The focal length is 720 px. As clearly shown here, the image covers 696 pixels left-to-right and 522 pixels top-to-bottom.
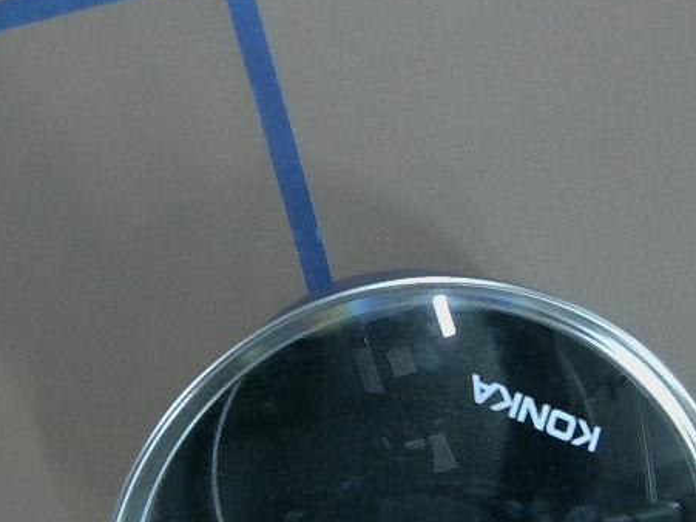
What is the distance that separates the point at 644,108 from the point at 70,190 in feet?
0.703

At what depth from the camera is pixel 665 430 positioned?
208 mm

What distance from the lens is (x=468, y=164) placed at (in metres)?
0.267

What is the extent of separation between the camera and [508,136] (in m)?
0.267

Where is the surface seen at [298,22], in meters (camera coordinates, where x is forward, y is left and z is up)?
(0.261, 0.018, 0.086)

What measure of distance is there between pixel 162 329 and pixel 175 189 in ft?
0.172

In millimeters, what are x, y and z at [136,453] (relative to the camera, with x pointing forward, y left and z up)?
(275, 80, -73)

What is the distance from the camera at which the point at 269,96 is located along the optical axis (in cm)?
26.3

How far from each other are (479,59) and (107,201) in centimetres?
14.5

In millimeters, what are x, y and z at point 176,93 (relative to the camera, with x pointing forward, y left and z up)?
(263, 61, 60)

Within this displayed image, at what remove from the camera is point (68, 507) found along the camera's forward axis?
0.277m

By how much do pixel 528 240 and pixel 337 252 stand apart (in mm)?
73

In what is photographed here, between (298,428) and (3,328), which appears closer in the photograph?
(298,428)

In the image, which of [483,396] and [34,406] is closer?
[483,396]

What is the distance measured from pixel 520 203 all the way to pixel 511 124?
3.0 cm

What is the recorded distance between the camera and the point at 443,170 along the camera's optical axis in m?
0.267

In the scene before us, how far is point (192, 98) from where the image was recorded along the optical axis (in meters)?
0.263

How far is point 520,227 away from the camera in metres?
0.270

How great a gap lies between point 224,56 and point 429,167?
0.276 feet

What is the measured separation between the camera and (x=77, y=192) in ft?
0.870

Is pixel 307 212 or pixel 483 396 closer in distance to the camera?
pixel 483 396
